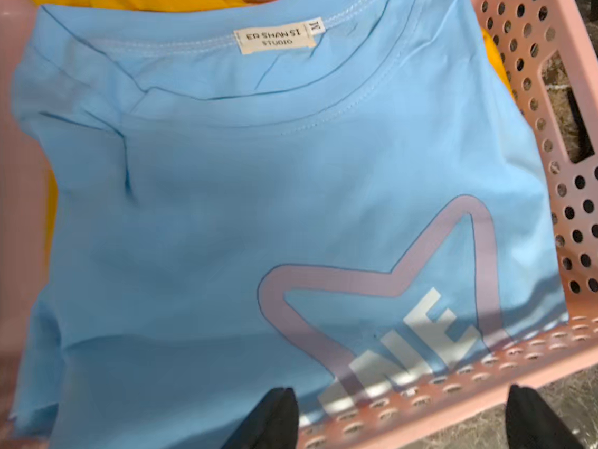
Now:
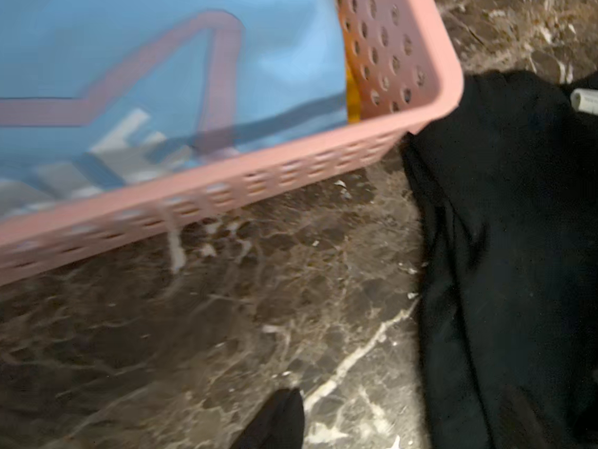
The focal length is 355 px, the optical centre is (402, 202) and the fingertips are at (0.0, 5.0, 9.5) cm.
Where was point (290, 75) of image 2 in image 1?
[526, 258]
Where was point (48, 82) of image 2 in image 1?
[365, 257]
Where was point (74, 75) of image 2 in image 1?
[381, 252]
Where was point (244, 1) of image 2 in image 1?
[486, 186]
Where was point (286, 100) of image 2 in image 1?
[528, 283]
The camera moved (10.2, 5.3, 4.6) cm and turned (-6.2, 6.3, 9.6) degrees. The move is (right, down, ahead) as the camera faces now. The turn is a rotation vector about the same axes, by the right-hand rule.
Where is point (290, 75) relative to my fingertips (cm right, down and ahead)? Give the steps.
Same point in image 1: (526, 258)
Lens distortion: small
With the camera's turn undone = (526, 258) rotated by (6.2, -6.3, -9.6) degrees = (487, 201)
Parallax in x = 487 - 290 = 197 px
Pixels from centre = 487 - 402 = 85 px
Depth = (focal length * move right - pixels from centre * move ahead) / parallax = (355 * 10.2 - 85 * 4.6) / 197 = (3621 - 391) / 197 = 3230 / 197 = 16.4 cm
Right of the camera ≈ -5.2 cm
Down from the camera ≈ -5.5 cm
From the fingertips = (right, down, depth) - fingertips = (-5.2, -5.5, 16.4) - (0.0, 5.0, 9.5) = (-5.2, -10.5, 6.9) cm
Between the fingers? no
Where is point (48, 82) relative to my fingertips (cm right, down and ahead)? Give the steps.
Same point in image 1: (365, 257)
Lens distortion: small
With the camera's turn undone = (365, 257) rotated by (6.2, -6.3, -9.6) degrees = (332, 228)
Parallax in x = 332 - 48 = 284 px
Pixels from centre = 332 - 402 = -70 px
Depth = (focal length * move right - pixels from centre * move ahead) / parallax = (355 * 10.2 - (-70) * 4.6) / 284 = (3621 - (-322)) / 284 = 3943 / 284 = 13.9 cm
Right of the camera ≈ -13.9 cm
Down from the camera ≈ -4.4 cm
From the fingertips = (right, down, depth) - fingertips = (-13.9, -4.4, 13.9) - (0.0, 5.0, 9.5) = (-13.9, -9.4, 4.4) cm
Between the fingers? no
